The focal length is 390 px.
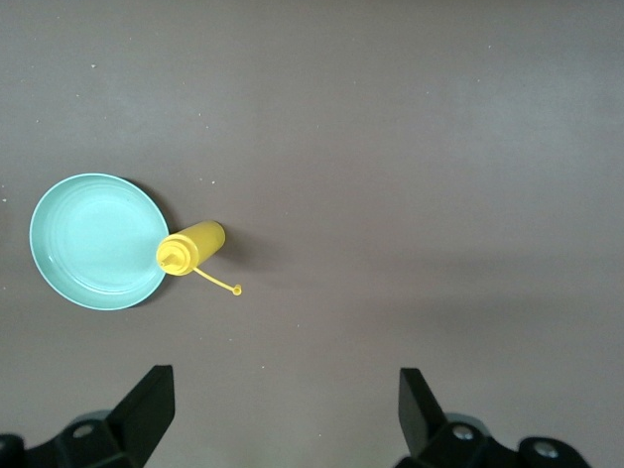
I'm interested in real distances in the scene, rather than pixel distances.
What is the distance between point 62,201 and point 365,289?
17.98 inches

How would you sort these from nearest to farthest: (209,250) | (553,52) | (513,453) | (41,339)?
(513,453) < (209,250) < (553,52) < (41,339)

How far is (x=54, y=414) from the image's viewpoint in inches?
24.27

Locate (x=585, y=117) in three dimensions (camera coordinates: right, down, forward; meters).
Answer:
(0.387, -0.165, 0.535)

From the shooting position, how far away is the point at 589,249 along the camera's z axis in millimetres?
565

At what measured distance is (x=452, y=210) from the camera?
557 millimetres

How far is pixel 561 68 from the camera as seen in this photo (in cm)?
52.4

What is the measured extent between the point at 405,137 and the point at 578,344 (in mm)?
425

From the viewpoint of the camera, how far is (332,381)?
602 millimetres

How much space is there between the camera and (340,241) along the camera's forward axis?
1.852ft

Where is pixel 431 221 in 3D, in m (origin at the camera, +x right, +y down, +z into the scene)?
(0.174, -0.018, 0.560)

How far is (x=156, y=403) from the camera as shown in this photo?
0.438 feet

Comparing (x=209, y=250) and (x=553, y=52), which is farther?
(x=553, y=52)

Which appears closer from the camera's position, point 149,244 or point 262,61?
point 262,61

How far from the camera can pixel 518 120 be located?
53.6 centimetres

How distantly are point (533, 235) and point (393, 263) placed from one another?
21.1 cm

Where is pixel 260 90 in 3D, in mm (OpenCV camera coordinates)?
(-71, -198, 532)

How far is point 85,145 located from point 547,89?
2.149ft

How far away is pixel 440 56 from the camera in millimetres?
523

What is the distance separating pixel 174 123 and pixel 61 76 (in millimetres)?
166

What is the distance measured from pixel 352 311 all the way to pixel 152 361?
32.3 cm

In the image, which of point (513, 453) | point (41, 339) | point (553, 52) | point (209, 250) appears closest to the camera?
point (513, 453)
